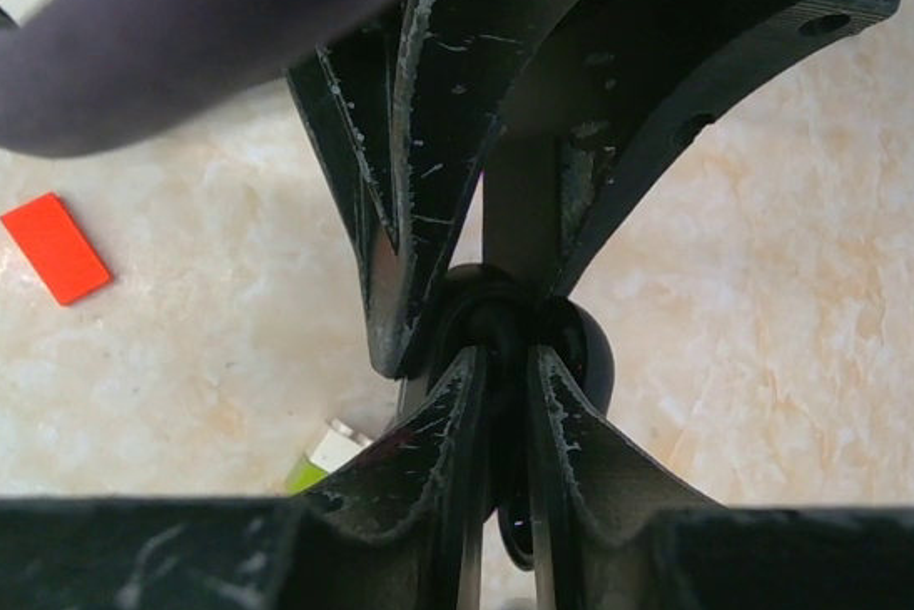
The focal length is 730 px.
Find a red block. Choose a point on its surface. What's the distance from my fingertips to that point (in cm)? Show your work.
Where the fingertips would meet: at (509, 360), depth ≈ 14.9 cm
Red block: at (39, 223), depth ≈ 34.2 cm
Forward = object depth - fingertip depth = 34.2 - 14.9 = 19.3 cm
Right of the fingertips ≈ -23.0 cm
Down from the fingertips ≈ -3.8 cm
Distance = √(forward² + right² + down²) = √(19.3² + (-23.0)² + (-3.8)²) = 30.3 cm
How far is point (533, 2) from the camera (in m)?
0.09
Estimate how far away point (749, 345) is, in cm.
50.3
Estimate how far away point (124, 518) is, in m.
0.03
